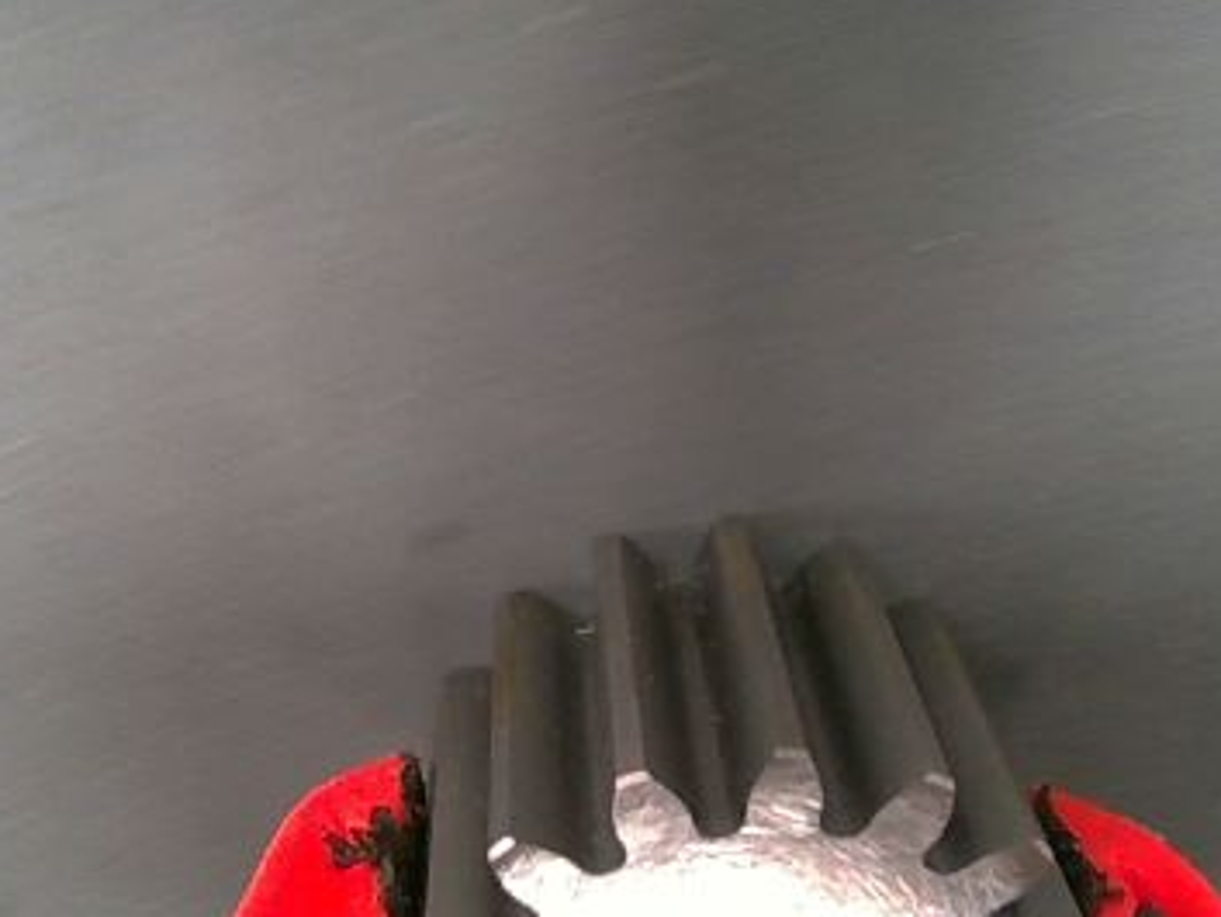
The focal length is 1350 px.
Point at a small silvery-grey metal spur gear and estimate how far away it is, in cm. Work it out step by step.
Position in the image: (745, 894)
Endpoints: (430, 868), (1053, 868)
Size in the image = 1053 - 430 = 623 px
Actual size ≈ 3.7 cm
Depth = focal length × actual size / size in the image = 1350 × 3.7 / 623 = 8.0 cm
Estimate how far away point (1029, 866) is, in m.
0.078
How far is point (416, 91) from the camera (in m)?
0.078
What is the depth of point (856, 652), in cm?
8.5
